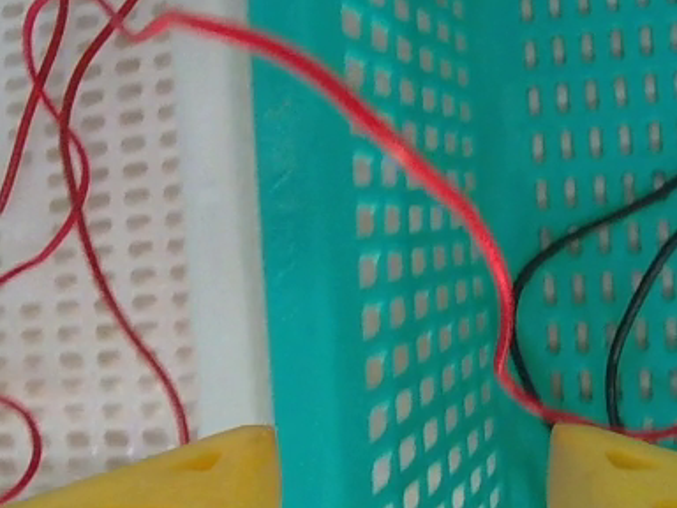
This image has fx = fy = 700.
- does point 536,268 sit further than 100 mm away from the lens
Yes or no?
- Yes.
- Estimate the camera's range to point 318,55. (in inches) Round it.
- 5 in.
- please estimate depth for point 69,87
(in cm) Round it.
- 26 cm.
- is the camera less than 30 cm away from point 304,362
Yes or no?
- Yes.
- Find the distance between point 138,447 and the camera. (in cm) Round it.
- 26 cm.
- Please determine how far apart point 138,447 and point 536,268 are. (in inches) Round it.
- 6 in.
